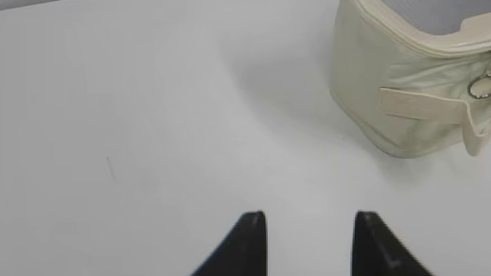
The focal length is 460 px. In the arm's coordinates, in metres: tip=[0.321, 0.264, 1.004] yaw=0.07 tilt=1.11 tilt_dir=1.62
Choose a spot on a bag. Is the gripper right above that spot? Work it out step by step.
Bag: at (441, 48)
Spot straight below the gripper: below the image
Error right in the image ≈ 0.113 m
Error up in the image ≈ 0.236 m
Image right, in the arm's axes = (cos(yaw), sin(yaw)) = (cos(0.07), sin(0.07)) = (0.998, 0.070)
Image up, in the arm's axes = (-sin(yaw), cos(yaw)) = (-0.070, 0.998)
Move = error right × image right + error up × image up = 0.113 × (0.998, 0.070) + 0.236 × (-0.070, 0.998) = (0.096, 0.243) m
Target = tip + move = (0.321, 0.264) + (0.096, 0.243) = (0.417, 0.507) m
Distance to move = √(0.096² + 0.243²) = 0.261 m
Lined up (within 0.02 m)? 0.261 ≥ 0.02, so no
